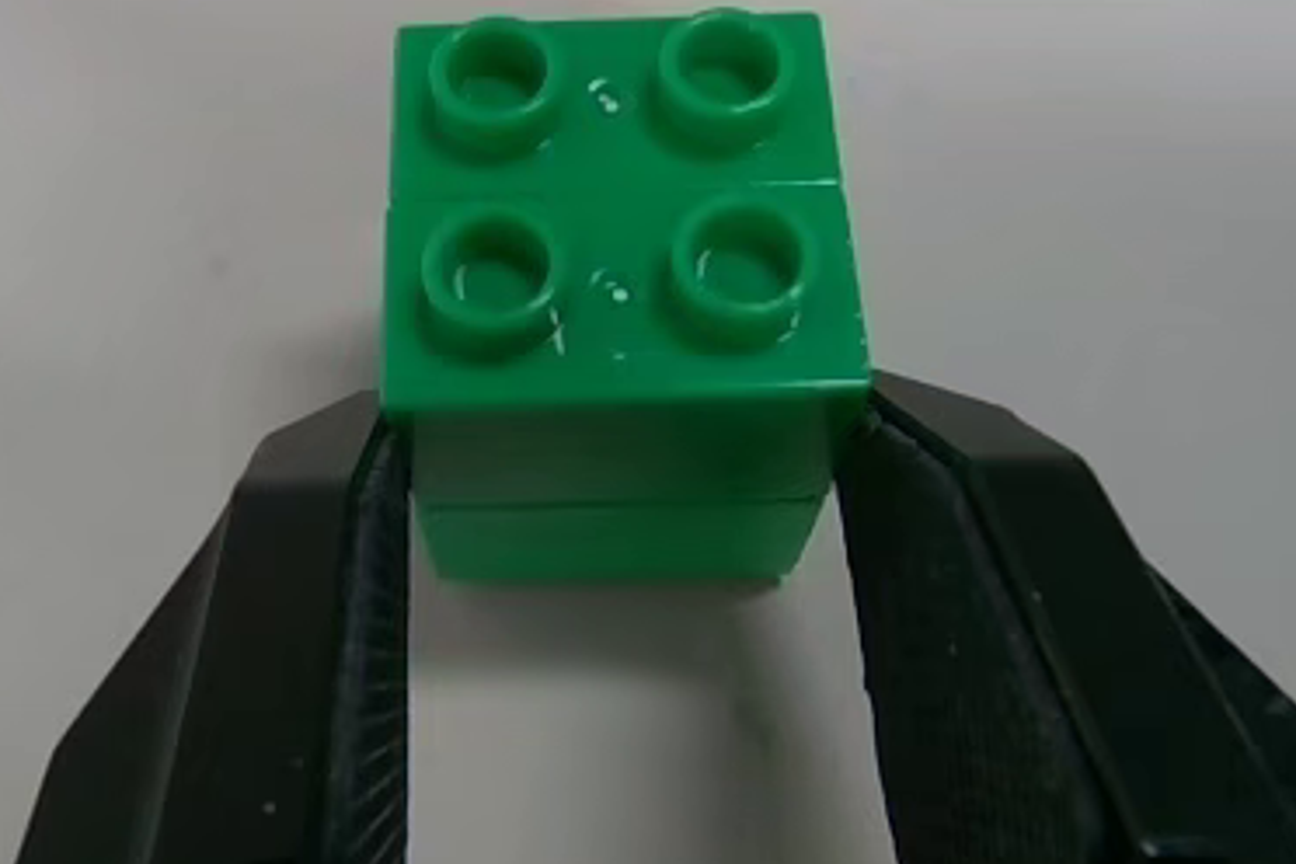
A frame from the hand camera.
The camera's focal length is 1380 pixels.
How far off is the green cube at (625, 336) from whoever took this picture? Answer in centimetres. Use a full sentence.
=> Relative to the camera, the green cube at (625, 336) sits at a depth of 9.2 centimetres.
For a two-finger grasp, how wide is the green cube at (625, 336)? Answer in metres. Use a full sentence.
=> To fit around the green cube at (625, 336), the fingers should spread 0.032 metres.
